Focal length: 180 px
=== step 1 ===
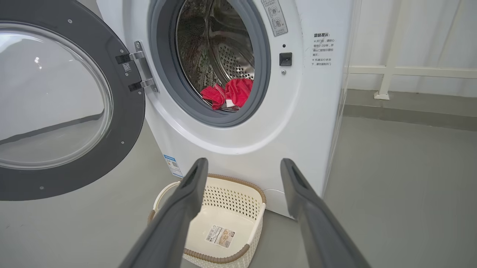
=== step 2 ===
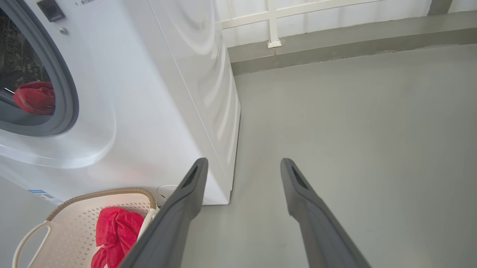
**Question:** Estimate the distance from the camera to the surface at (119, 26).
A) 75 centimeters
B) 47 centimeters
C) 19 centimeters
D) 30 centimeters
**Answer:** C

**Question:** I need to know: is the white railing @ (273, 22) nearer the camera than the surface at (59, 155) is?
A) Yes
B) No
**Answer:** B

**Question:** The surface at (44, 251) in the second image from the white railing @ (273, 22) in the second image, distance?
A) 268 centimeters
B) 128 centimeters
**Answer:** B

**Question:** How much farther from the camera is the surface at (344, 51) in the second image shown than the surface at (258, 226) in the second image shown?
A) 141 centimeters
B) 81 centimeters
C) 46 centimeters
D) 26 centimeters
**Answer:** C

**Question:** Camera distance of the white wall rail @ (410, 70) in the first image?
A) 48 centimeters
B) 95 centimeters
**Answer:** B

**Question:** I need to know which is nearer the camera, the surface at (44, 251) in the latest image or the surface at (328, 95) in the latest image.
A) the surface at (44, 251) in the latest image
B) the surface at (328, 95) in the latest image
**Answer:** A

